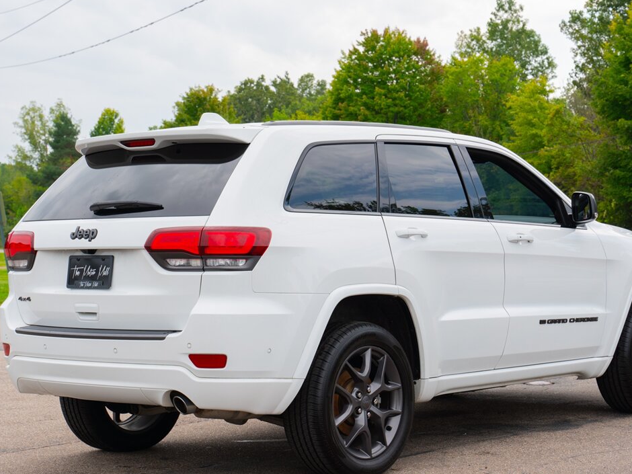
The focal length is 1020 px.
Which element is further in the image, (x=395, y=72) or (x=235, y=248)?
(x=395, y=72)

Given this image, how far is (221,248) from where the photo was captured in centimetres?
495

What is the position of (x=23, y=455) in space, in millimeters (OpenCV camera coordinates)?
(-1815, 1355, 6306)

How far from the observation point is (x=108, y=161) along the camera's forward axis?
5.79 m

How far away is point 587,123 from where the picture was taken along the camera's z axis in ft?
198

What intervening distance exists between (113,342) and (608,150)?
1836 inches

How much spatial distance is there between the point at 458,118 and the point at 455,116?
27 cm

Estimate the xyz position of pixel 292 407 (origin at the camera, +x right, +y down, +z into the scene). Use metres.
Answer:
(-0.12, 0.87, 5.19)

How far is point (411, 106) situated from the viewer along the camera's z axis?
206ft

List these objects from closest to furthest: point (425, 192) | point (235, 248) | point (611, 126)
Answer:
point (235, 248) → point (425, 192) → point (611, 126)

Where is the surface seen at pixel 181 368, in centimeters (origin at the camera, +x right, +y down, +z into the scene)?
(-65, 64, 493)

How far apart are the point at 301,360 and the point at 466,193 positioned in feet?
6.14

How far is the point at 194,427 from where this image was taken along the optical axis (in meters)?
7.33

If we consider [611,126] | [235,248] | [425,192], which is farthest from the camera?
[611,126]

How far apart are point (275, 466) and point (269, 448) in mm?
602

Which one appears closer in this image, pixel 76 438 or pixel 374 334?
pixel 374 334

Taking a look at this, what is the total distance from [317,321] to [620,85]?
148 feet

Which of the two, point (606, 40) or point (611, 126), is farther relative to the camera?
point (606, 40)

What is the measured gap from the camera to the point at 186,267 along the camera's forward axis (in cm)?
500

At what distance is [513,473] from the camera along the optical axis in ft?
18.2

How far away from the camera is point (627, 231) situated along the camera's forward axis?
788cm

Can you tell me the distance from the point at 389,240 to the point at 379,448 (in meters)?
1.15

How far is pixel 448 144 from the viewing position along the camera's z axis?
641 cm
